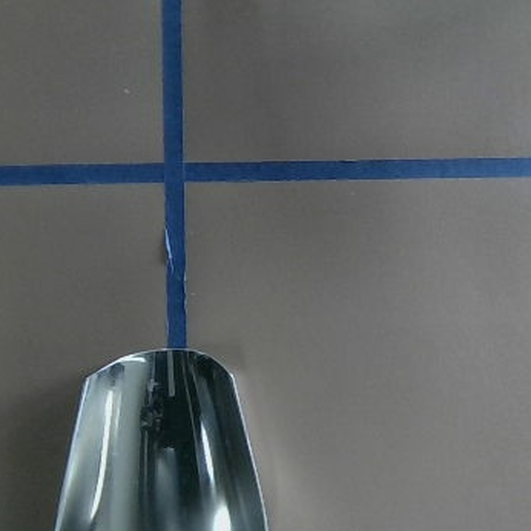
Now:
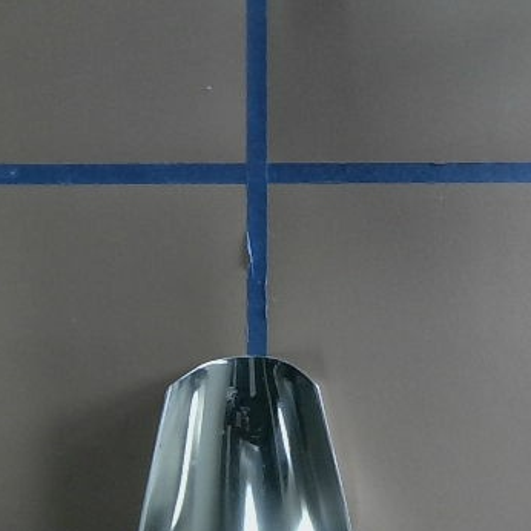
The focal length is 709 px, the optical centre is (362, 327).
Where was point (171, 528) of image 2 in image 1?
[90, 518]
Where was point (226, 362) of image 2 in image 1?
[143, 357]
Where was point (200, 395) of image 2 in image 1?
[117, 388]
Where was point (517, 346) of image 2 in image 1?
[429, 334]
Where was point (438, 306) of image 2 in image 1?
[352, 297]
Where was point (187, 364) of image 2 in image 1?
[109, 358]
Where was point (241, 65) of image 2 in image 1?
[157, 69]
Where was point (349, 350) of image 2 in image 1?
[266, 342]
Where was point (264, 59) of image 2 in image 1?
[180, 63]
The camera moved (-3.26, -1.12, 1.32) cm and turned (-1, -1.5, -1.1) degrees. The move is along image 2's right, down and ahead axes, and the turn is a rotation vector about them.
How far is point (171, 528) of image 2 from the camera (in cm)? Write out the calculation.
Match in image 1: (90, 518)
Lens distortion: small
Corrected for the turn = (90, 518) rotated by (1, 1.5, 1.1) degrees = (109, 498)
Disparity in x = 109 - 171 = -62 px
Pixels from centre = 109 - 362 = -253 px
Depth = (focal length × move right - pixels from centre × move ahead) / disparity = (709 × (-3.26) - (-253) × 1.32) / (-62) = (-2311.34 - (-333.96)) / (-62) = -1977.38 / (-62) = 31.9 cm
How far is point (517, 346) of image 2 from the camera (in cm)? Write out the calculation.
Match in image 1: (429, 334)
Lens distortion: small
Corrected for the turn = (429, 334) rotated by (1, 1.5, 1.1) degrees = (448, 323)
Disparity in x = 448 - 517 = -69 px
Pixels from centre = 448 - 362 = 86 px
Depth = (focal length × move right - pixels from centre × move ahead) / disparity = (709 × (-3.26) - 86 × 1.32) / (-69) = (-2311.34 - 113.52) / (-69) = -2424.86 / (-69) = 35.1 cm
